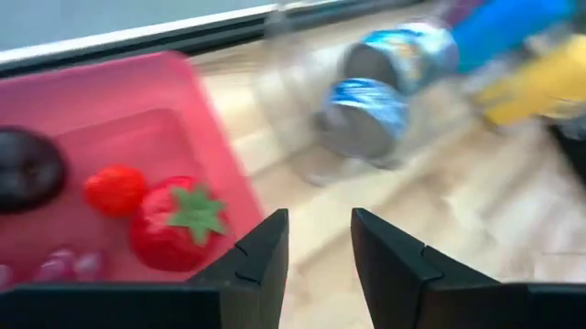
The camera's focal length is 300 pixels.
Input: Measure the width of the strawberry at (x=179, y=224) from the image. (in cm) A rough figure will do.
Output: About 6 centimeters across.
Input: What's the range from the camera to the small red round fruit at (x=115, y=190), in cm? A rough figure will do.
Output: About 19 centimeters.
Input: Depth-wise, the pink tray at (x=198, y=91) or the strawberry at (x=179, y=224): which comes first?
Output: I'd say the strawberry.
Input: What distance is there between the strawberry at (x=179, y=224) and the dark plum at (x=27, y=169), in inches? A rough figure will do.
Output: 4 inches or so.
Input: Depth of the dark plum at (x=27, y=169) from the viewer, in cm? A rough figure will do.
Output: 18 centimeters.
